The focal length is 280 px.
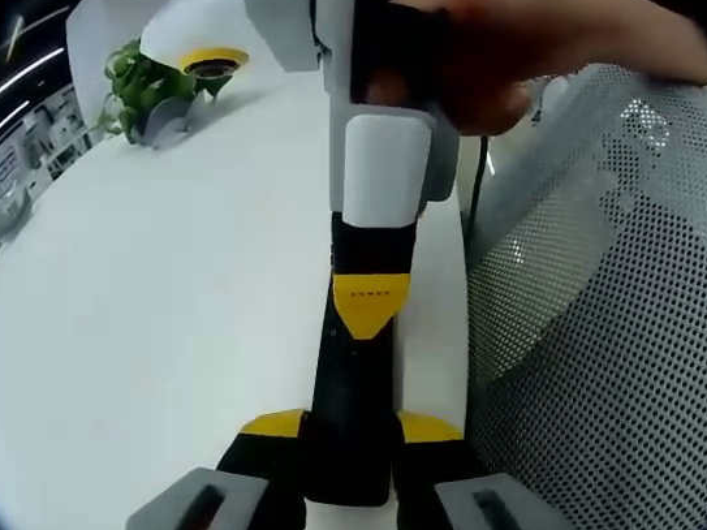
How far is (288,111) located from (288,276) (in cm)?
40.4

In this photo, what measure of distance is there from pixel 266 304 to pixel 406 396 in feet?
0.33

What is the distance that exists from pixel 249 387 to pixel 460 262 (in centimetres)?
16.3

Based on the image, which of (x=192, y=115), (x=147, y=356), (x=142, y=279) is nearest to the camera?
(x=147, y=356)

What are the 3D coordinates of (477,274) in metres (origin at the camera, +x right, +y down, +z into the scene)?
(0.094, 0.006, 0.195)

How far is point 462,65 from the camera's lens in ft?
0.18

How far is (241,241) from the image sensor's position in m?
0.21

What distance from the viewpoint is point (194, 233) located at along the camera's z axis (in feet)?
0.71

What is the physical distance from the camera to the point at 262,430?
8.3cm

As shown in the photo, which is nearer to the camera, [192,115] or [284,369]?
[284,369]

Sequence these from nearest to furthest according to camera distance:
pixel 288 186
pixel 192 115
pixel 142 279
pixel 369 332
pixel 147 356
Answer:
pixel 369 332, pixel 147 356, pixel 142 279, pixel 288 186, pixel 192 115

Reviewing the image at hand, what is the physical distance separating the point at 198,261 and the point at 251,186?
0.344 feet

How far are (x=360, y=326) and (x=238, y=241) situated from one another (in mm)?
143

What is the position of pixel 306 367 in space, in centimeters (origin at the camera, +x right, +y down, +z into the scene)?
(-2.5, 5.6, 14.1)

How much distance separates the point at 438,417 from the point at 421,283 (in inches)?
3.45

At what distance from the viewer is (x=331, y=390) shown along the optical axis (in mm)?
120

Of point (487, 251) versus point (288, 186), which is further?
point (288, 186)

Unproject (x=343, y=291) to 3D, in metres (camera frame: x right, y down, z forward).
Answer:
(-0.004, 0.009, 0.094)

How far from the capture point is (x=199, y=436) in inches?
4.29

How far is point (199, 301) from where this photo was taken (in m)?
0.17

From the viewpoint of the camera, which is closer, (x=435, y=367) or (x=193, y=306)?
(x=435, y=367)

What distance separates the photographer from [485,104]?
6.5 centimetres

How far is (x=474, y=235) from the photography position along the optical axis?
215 millimetres
